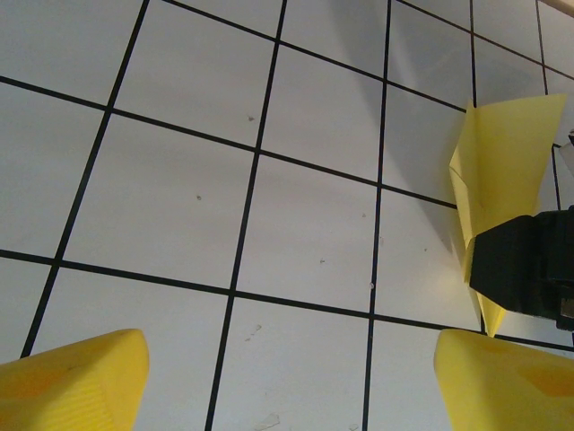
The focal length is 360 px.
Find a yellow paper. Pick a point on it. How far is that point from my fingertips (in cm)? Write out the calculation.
Where the fingertips would meet: pixel (290, 346), depth ≈ 9.4 cm
Yellow paper: pixel (503, 150), depth ≈ 30.5 cm
Forward = object depth - fingertip depth = 30.5 - 9.4 = 21.1 cm
Right of the fingertips ≈ 18.8 cm
Down from the fingertips ≈ -9.2 cm
Straight-line distance = √(forward² + right² + down²) = √(21.1² + 18.8² + (-9.2)²) = 29.7 cm
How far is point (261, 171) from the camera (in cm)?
24.9
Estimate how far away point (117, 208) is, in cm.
21.2
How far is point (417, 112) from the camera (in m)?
0.31
